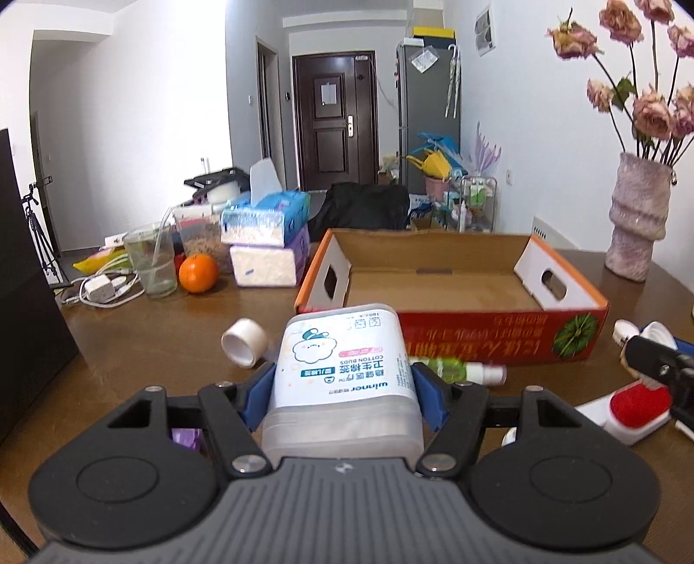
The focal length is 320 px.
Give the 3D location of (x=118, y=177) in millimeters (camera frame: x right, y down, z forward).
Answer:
(-2287, -1129, 2534)

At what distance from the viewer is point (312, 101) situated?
404.3 cm

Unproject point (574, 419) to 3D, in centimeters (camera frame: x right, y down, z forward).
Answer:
(6.4, 3.7, 6.9)

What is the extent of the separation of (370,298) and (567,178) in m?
1.158

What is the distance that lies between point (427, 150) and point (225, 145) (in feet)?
5.473

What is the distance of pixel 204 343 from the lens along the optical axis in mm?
358

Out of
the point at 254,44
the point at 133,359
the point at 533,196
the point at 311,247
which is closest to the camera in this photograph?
the point at 133,359

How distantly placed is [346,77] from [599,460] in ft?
15.872

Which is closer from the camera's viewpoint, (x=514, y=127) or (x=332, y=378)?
(x=332, y=378)

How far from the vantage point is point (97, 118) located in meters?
2.226

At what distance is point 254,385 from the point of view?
113 mm

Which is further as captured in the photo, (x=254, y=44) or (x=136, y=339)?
(x=254, y=44)

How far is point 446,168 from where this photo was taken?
7.823 feet

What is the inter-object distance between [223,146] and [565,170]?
8.028ft

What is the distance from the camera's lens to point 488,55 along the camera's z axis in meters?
1.613

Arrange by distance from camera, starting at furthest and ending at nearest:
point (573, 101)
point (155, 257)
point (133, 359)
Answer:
point (573, 101)
point (155, 257)
point (133, 359)

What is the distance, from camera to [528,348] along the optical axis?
0.938ft

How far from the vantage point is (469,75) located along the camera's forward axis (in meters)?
2.090

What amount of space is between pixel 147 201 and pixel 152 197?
8.0 cm

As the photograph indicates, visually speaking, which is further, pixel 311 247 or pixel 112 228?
pixel 112 228

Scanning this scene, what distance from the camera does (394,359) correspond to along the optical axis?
12.5 cm

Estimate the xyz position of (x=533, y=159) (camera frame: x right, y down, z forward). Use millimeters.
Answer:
(933, -646, 1324)

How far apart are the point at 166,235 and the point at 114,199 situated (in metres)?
3.176
